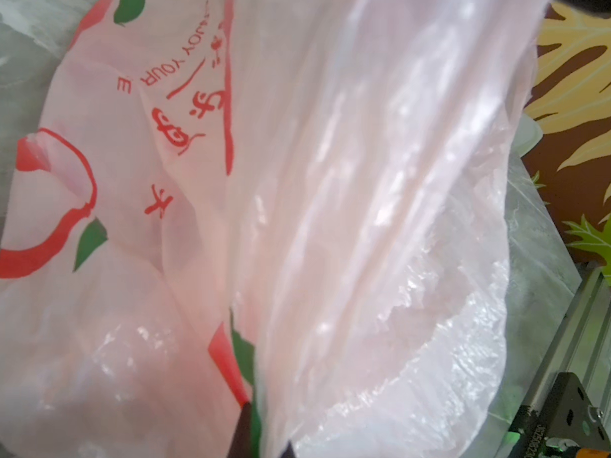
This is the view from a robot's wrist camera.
Pixel (544, 113) — depth (meters)? No need to be exact. Answer: The depth is 0.47 m.
Pixel (279, 456) — depth (meters)? No need to be exact. Answer: The depth is 0.07 m.
Pixel (599, 437) — depth (meters)? No need to be exact. Answer: The depth is 0.32 m.
Pixel (59, 7) — depth (meters)? No need to be exact. Answer: The depth is 0.15 m.
Pixel (89, 31) — depth (meters)? No need to be exact. Answer: The depth is 0.15 m.
Pixel (564, 455) — depth (meters)? No need to be exact. Answer: The depth is 0.26 m.
How far off is pixel (48, 48) from whoever took this picture (meters)? No need to be exact. Answer: The camera is 0.14 m from pixel (48, 48).
Estimate the true distance between pixel (89, 31) and pixel (48, 48). In meters, please. No need to be exact. Answer: Around 0.02 m.
